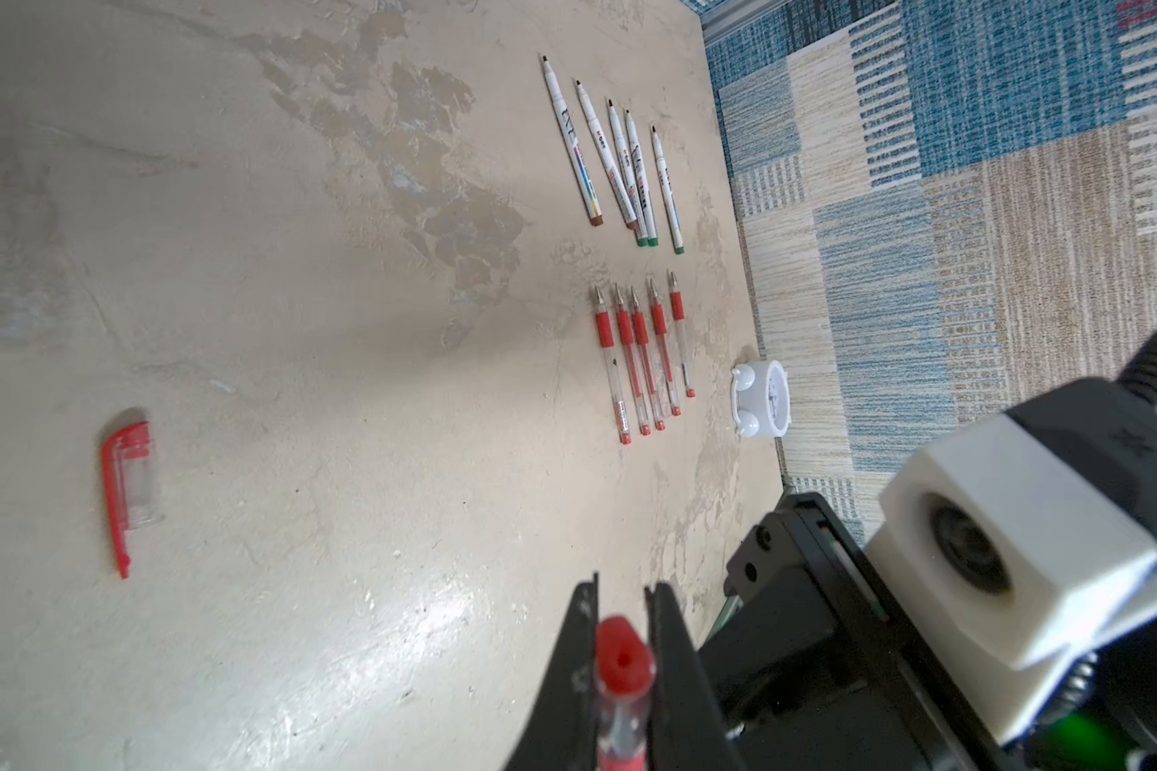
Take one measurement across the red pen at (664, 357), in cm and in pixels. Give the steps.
Physical size ≈ 13.9 cm
Endpoints: (651, 278), (675, 415)
Size in the image = √((675 - 651)² + (415 - 278)²) = 139 px
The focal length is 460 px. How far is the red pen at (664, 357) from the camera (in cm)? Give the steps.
Distance = focal length × physical size / size in the image = 460 × 13.9 / 139 = 46.0 cm
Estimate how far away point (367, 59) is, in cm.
26.3
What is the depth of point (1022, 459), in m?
0.093
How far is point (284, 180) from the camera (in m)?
0.223
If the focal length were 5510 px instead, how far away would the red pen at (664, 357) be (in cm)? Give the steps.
Distance = focal length × physical size / size in the image = 5510 × 13.9 / 139 = 551.0 cm
